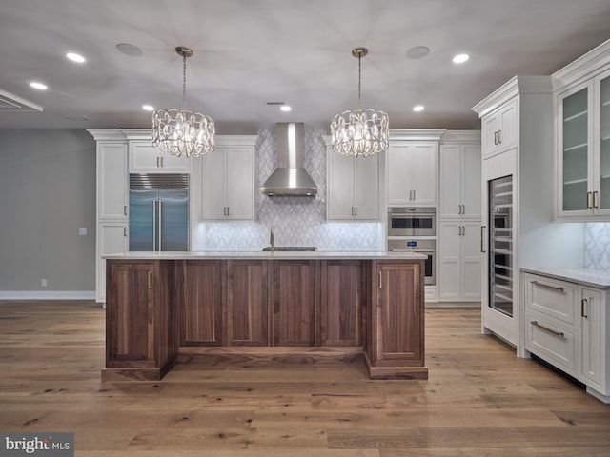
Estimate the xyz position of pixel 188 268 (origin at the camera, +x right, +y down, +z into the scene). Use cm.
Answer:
(-102, 36, 301)

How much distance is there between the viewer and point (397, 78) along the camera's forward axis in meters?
3.64

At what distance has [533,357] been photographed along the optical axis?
123 inches

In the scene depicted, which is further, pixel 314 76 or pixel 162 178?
pixel 162 178

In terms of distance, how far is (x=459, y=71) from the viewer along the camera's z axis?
3488 mm

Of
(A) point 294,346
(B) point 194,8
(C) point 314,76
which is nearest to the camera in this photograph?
(B) point 194,8

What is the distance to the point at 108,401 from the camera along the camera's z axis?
2.36 m

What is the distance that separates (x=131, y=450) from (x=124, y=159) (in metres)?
4.32

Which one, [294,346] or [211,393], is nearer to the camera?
[211,393]

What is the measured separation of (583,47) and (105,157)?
5.83m

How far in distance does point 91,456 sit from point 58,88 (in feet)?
12.7

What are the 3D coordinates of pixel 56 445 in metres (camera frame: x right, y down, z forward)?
(-1.36, 1.19, 1.88)

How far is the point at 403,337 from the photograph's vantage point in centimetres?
272

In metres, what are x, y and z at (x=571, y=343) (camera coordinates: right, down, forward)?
(1.99, 0.86, 2.56)

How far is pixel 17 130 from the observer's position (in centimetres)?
552

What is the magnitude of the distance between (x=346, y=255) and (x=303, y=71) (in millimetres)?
1984

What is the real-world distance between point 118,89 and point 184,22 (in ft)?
5.73

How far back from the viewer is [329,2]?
240 cm

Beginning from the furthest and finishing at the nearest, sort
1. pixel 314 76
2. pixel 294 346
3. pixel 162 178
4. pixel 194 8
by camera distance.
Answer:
pixel 162 178 → pixel 314 76 → pixel 294 346 → pixel 194 8

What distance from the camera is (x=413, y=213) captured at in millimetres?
5078

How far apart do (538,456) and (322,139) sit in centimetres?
449

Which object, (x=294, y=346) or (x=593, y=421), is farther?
(x=294, y=346)

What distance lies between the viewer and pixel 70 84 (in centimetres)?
378
